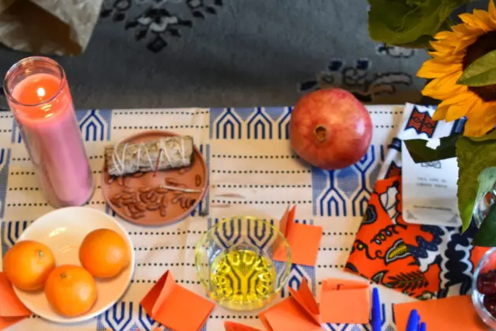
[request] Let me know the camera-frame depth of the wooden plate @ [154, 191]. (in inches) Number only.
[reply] 44.7
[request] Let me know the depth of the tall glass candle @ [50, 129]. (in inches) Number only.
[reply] 40.5
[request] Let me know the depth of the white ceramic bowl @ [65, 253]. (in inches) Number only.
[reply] 43.4
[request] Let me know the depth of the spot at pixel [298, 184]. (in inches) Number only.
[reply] 44.9
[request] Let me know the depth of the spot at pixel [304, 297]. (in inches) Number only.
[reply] 42.0
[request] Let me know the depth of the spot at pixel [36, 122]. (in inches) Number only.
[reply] 40.1
